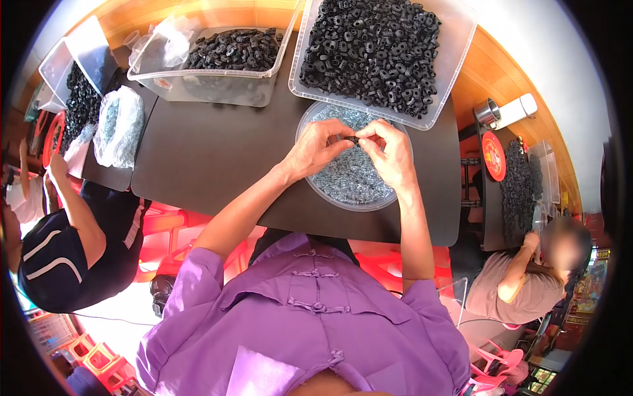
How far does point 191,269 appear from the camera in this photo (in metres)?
0.238

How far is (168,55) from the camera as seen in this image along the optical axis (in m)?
0.357

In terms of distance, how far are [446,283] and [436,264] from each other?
0.268m

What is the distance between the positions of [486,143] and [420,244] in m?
0.529

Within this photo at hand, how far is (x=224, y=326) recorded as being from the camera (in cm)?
16.8

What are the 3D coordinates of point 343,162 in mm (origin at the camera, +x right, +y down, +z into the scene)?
(65, -49, 369)

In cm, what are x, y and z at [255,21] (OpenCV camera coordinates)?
(-14.5, -46.3, 40.3)

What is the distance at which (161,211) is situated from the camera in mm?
902

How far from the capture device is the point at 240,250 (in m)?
0.966

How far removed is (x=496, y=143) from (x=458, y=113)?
20.1cm

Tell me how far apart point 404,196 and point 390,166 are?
51 millimetres

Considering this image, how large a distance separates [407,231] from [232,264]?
0.785 m

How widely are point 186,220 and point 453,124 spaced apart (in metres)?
1.328

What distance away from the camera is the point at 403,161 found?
0.257 m

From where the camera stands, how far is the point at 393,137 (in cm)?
25.8

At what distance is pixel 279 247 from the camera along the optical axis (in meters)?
0.512

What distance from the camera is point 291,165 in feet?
0.939

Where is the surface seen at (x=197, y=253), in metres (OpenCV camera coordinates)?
(-0.167, 0.099, 0.263)
